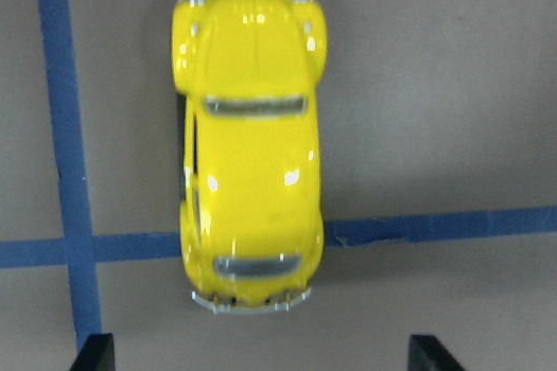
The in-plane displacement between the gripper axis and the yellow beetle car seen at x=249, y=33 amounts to 4 millimeters left and 97 millimeters up.
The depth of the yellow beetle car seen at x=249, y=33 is 132 millimeters.
